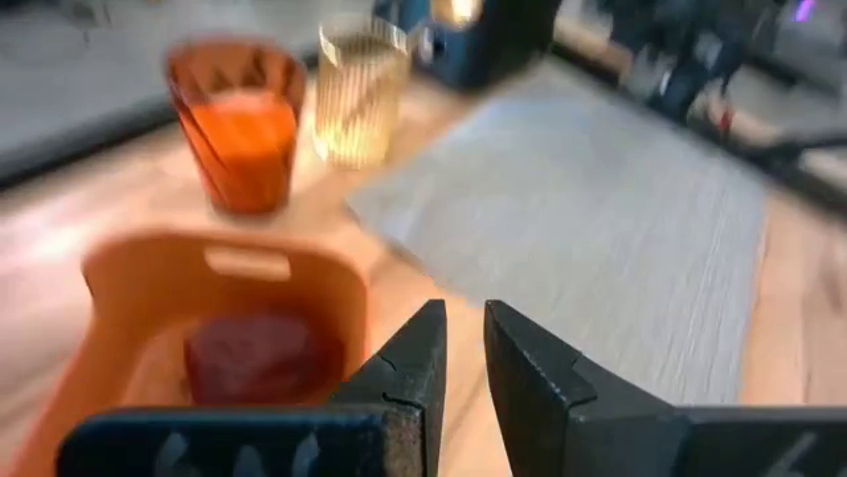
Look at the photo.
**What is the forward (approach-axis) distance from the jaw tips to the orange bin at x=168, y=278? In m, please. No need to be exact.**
0.13 meters

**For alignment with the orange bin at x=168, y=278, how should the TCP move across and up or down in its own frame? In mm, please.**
Left 163 millimeters, then down 50 millimeters

